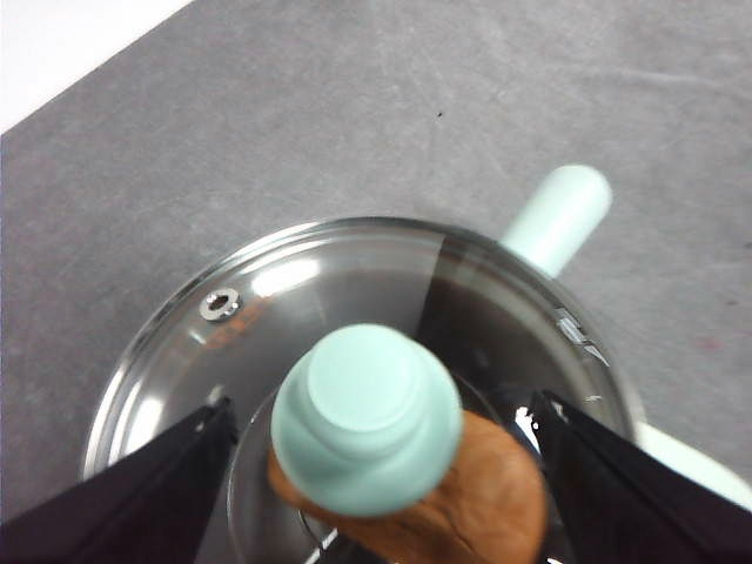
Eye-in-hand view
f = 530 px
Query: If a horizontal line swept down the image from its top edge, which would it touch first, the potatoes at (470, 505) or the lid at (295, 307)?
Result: the lid
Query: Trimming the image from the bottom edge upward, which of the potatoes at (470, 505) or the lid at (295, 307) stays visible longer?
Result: the lid
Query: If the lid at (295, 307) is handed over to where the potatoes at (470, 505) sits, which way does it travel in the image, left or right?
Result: right
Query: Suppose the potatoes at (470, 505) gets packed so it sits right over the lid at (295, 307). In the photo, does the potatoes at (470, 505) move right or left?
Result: left
